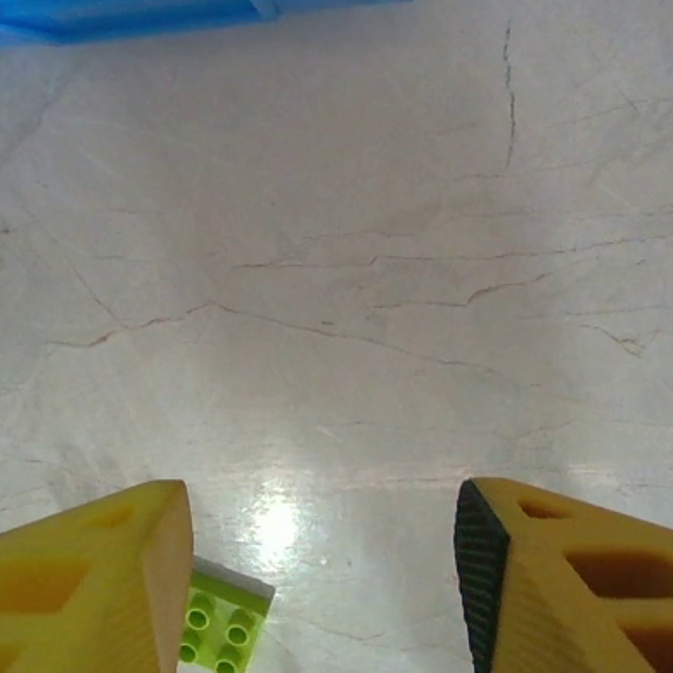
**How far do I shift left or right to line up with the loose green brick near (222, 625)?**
left 36 millimetres

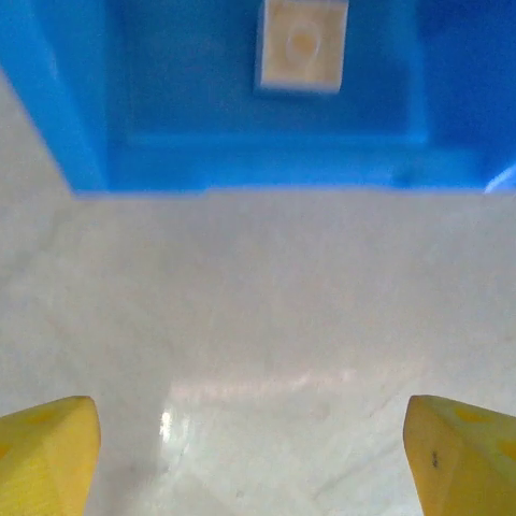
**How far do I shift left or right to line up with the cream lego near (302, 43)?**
right 20 millimetres

